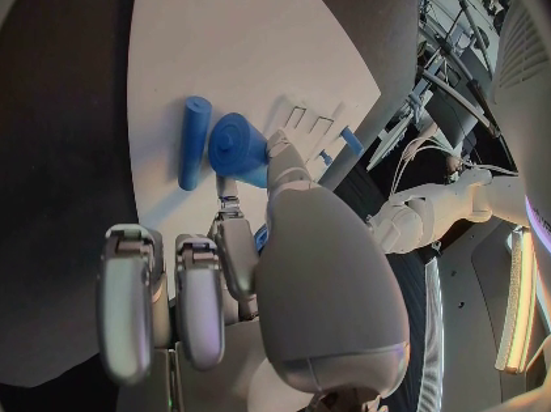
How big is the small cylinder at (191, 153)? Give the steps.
Physical size ≈ 4.9 cm
Edges: (187, 190), (199, 97)
Size in pixels = √((199 − 187)² + (190 − 97)²) = 94 px
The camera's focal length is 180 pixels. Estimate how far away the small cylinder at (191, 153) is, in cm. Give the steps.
Depth = focal length × physical size ÷ size in pixels = 180 × 4.9 ÷ 94 = 9.4 cm
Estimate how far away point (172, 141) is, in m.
0.10
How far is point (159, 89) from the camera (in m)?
0.07
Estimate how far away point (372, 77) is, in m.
0.21
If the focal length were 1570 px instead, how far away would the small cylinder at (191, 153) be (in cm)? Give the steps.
Depth = focal length × physical size ÷ size in pixels = 1570 × 4.9 ÷ 94 = 81.8 cm
